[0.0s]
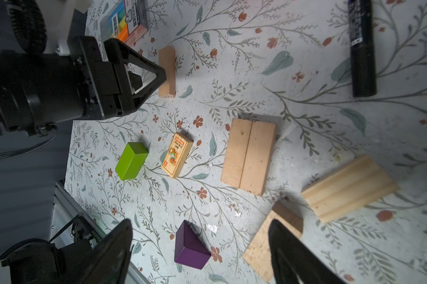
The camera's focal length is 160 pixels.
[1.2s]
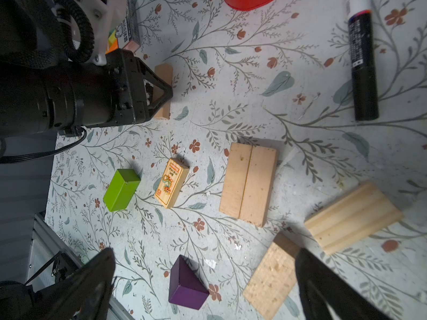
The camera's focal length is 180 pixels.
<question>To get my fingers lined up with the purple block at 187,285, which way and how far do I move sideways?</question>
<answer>Best guess: 2.0 cm to the left.</answer>
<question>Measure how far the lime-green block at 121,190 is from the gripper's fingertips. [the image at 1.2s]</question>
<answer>It measures 22.7 cm.</answer>
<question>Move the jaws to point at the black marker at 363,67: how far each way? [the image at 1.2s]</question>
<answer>12.8 cm to the right and 8.1 cm up in the end effector's frame.</answer>
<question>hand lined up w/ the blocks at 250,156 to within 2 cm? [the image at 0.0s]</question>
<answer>No</answer>
